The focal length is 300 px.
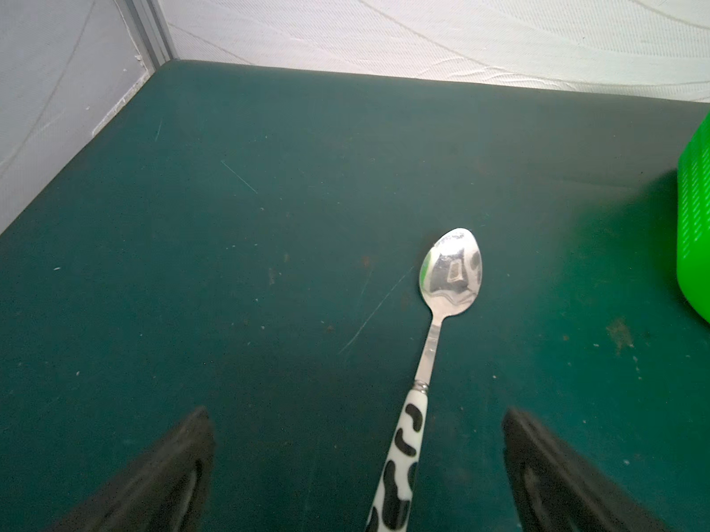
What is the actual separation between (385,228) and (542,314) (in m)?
0.11

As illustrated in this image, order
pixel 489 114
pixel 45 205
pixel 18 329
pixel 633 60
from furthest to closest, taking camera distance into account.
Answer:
pixel 633 60 → pixel 489 114 → pixel 45 205 → pixel 18 329

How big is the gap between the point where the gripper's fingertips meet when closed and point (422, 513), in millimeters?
67

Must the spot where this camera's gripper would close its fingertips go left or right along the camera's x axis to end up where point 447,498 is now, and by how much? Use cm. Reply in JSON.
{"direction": "right", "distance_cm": 3.9}

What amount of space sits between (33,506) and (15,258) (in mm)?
152

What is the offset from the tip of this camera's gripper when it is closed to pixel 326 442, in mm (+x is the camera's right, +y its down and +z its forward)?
(-15, 30, 47)

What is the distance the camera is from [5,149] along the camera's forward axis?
24.6 centimetres

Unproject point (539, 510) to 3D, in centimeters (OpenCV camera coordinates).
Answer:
(5.0, 6.2, 8.2)

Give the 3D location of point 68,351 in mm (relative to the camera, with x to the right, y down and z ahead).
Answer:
(-158, 44, 168)

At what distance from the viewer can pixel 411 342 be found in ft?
0.56

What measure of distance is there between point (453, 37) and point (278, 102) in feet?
0.67

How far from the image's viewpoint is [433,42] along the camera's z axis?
0.33m

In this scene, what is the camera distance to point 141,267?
0.20 meters

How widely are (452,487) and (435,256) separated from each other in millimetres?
113

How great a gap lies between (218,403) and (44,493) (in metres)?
0.07

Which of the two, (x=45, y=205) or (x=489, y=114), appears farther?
(x=489, y=114)

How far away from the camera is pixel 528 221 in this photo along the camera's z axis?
227 mm

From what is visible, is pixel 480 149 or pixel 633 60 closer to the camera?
pixel 480 149

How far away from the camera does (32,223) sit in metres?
0.22

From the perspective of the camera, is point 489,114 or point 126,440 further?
point 489,114

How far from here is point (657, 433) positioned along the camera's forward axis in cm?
15.0

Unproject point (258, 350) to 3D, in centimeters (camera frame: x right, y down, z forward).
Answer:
(-5.4, 4.4, 16.9)

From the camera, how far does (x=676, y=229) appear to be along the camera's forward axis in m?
0.22

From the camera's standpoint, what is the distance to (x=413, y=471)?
0.14m

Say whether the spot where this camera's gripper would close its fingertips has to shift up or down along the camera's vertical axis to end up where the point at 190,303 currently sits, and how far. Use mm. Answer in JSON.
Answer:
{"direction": "up", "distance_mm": 26}

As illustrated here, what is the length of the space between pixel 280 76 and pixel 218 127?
0.361 feet

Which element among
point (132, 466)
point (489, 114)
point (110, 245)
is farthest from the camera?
point (489, 114)
